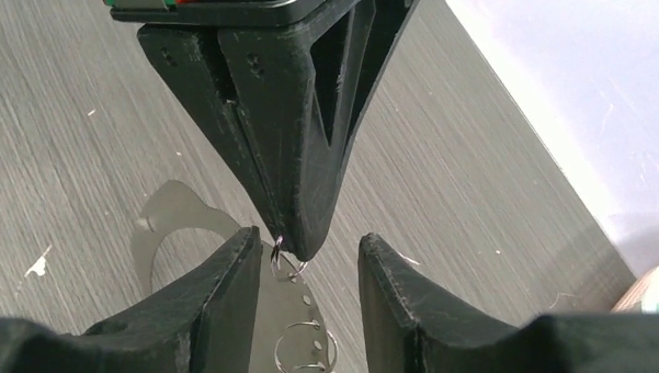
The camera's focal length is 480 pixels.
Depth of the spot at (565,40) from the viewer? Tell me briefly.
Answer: Somewhere near 62.8 centimeters.
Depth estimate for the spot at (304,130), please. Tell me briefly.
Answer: Estimated at 11.0 centimeters.
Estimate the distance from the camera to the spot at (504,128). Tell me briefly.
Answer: The camera is 62.2 centimeters from the spot at (504,128).
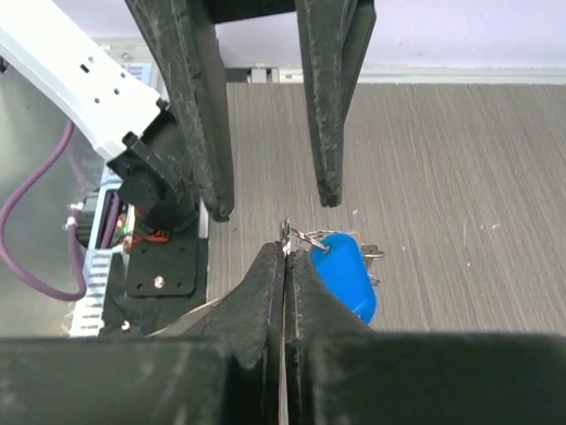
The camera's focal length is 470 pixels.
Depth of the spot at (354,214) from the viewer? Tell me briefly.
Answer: Somewhere near 54.8 centimeters.
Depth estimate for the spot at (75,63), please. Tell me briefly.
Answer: Estimated at 37.8 centimeters.
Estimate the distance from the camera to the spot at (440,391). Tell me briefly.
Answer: The camera is 3.3 centimeters from the spot at (440,391).
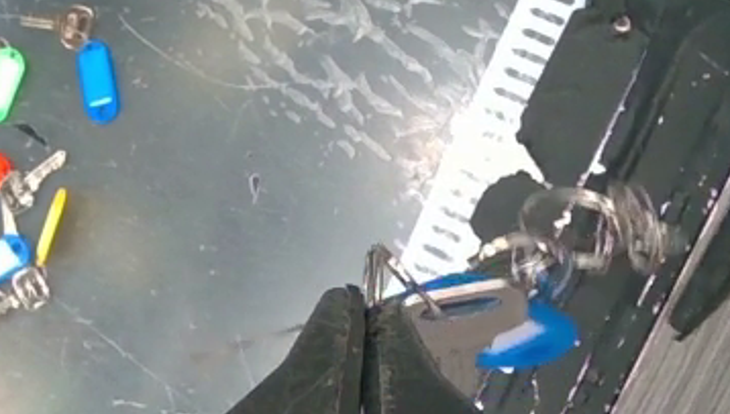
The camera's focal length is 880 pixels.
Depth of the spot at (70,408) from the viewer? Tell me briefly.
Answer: Somewhere near 53.4 centimeters.
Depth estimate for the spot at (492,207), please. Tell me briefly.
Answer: Estimated at 44.8 centimeters.
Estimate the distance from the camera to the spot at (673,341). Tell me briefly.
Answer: The camera is 42.0 centimeters from the spot at (673,341).
